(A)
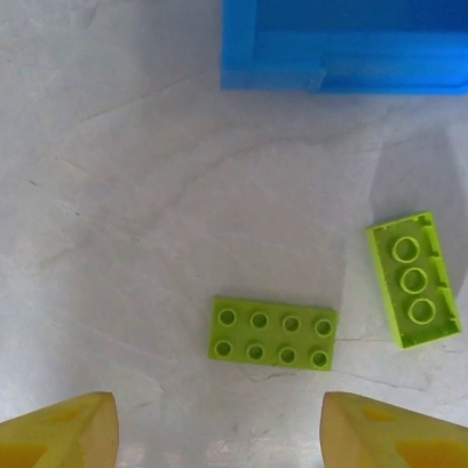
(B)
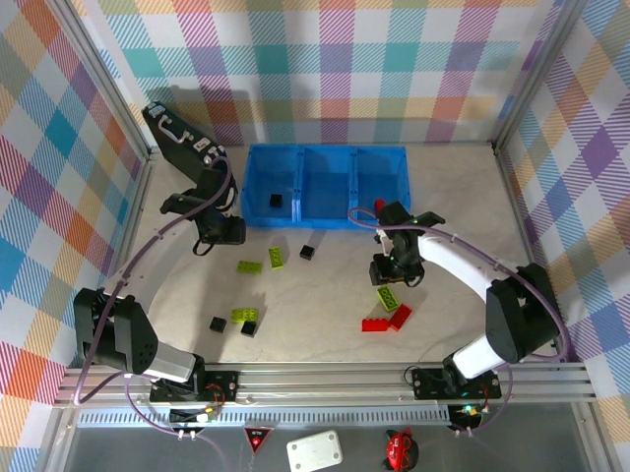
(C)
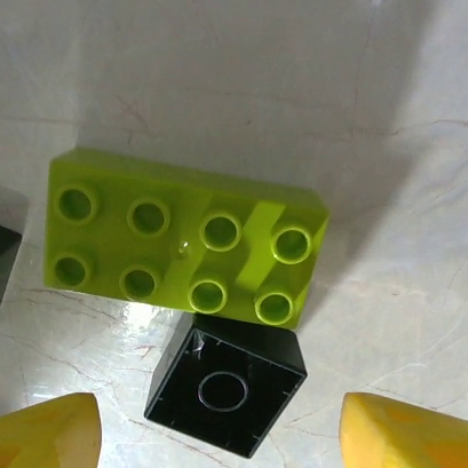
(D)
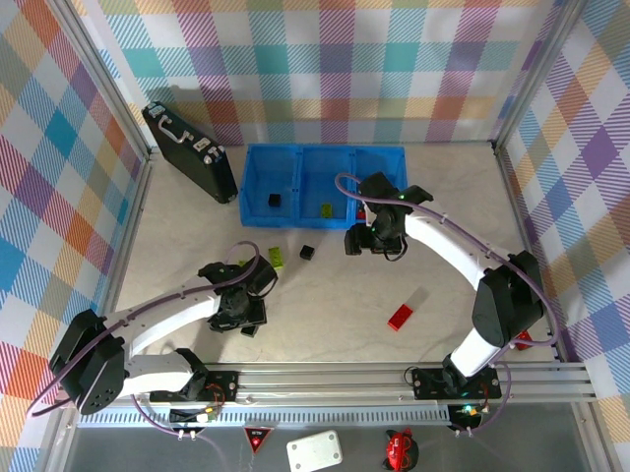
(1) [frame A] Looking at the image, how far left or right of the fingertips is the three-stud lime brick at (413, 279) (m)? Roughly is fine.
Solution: right: 0.10 m
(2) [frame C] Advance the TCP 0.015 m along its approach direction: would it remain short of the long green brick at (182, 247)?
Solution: yes
